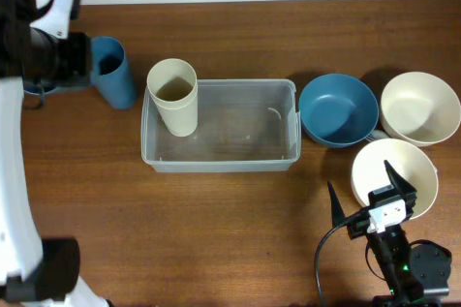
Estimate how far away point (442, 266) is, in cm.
59.7
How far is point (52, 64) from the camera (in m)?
0.51
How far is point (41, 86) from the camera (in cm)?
54.7
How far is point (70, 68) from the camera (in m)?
0.54
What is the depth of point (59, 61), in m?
0.52
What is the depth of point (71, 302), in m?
0.55
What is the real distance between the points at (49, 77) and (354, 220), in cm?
49.5
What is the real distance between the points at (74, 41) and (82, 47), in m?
0.01
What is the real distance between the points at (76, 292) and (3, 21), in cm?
35.7
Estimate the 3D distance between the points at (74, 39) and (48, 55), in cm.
5.9
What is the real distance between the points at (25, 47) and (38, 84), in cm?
14.0
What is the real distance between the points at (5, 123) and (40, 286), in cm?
15.4
